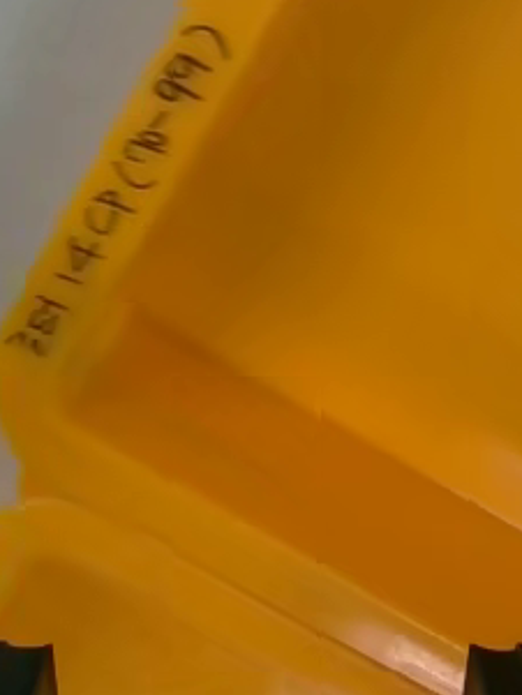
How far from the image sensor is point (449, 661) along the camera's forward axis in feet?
0.713

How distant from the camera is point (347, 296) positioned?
0.255 meters

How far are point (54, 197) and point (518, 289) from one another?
0.430 ft

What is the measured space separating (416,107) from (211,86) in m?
0.082

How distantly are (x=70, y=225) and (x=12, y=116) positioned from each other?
0.254ft

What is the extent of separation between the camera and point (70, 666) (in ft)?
1.000

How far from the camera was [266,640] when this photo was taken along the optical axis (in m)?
0.217

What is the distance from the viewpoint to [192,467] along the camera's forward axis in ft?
0.703

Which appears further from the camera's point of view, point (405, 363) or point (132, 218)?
point (405, 363)

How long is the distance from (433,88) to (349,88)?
2.2 cm

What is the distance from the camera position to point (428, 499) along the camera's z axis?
0.869 feet

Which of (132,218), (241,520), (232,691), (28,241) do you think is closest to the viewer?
(132,218)

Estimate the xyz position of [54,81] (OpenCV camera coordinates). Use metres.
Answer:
(-0.056, -0.071, 0.239)

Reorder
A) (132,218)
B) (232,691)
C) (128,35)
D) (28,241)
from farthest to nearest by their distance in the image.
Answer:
(232,691), (28,241), (128,35), (132,218)

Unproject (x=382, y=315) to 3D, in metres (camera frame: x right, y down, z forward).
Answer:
(0.034, -0.009, 0.256)

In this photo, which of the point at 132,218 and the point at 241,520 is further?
the point at 241,520

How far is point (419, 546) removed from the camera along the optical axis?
0.242 metres

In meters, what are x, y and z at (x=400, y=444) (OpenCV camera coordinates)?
(0.041, 0.028, 0.271)

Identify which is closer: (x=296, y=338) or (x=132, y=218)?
(x=132, y=218)

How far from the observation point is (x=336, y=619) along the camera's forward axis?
214 mm

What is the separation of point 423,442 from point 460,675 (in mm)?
70

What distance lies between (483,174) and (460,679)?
0.408ft

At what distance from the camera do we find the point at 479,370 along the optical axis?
26.1cm
